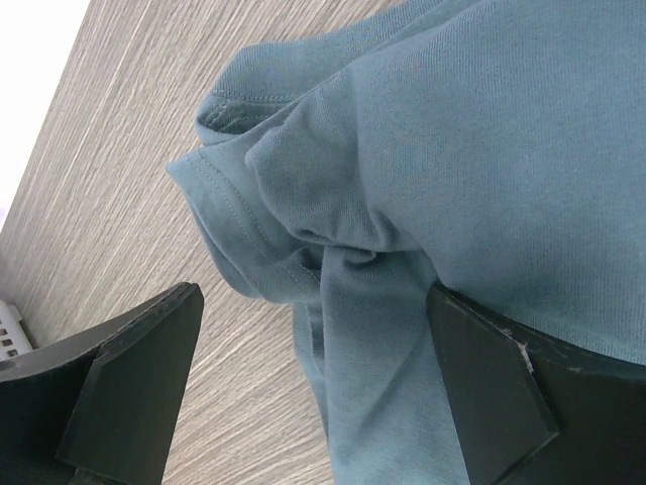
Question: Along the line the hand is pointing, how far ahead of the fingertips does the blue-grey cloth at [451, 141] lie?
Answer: 0.5 inches

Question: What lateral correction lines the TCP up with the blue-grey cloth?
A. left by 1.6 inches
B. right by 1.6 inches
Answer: B.

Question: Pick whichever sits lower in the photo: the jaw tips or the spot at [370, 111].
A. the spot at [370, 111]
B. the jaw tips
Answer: B.

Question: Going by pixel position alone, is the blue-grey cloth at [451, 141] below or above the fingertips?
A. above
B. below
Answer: A.

